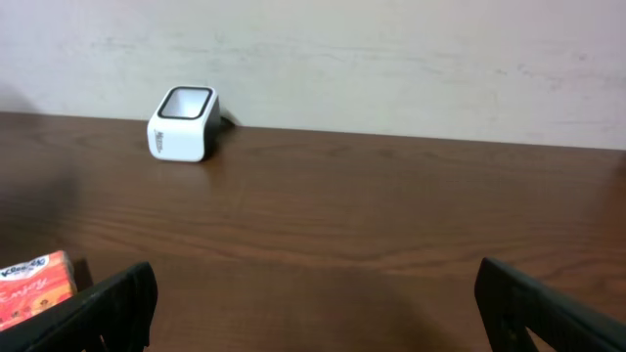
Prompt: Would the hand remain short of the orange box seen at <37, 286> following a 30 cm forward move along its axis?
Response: no

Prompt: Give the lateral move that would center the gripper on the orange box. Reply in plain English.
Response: Seen from the wrist camera, the orange box is offset from the fingertips by 21.9 cm to the left.

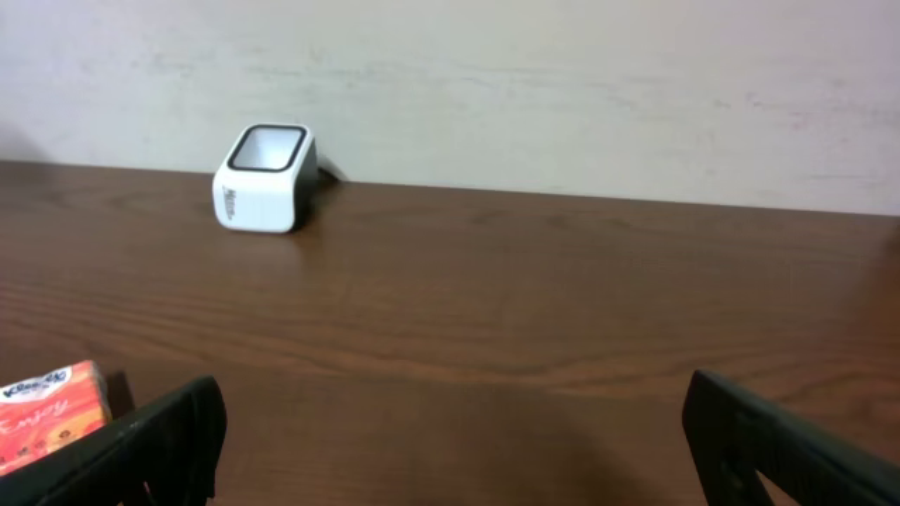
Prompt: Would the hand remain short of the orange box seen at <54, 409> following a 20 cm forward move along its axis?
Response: no

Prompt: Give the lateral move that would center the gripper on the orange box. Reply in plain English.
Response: Seen from the wrist camera, the orange box is offset from the fingertips by 22.0 cm to the left.

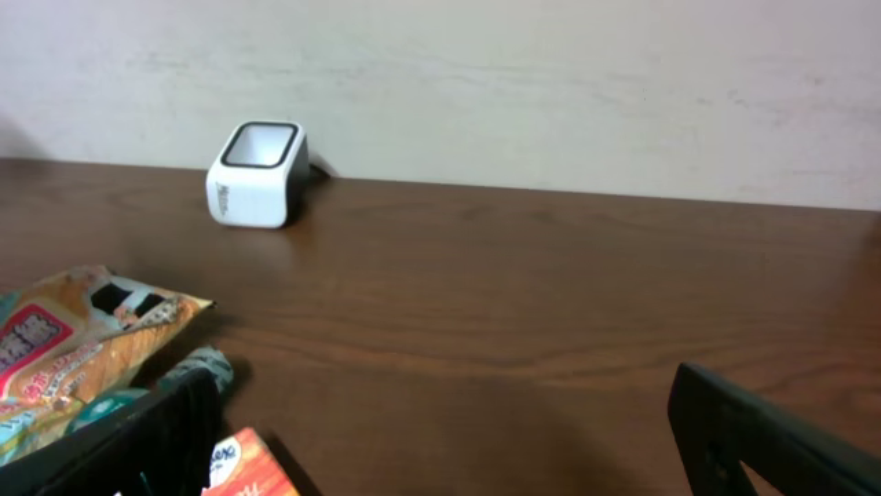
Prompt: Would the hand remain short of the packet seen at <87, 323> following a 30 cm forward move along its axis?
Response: no

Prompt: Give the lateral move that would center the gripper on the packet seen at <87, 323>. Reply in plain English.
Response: Seen from the wrist camera, the packet seen at <87, 323> is offset from the fingertips by 22.6 cm to the left.

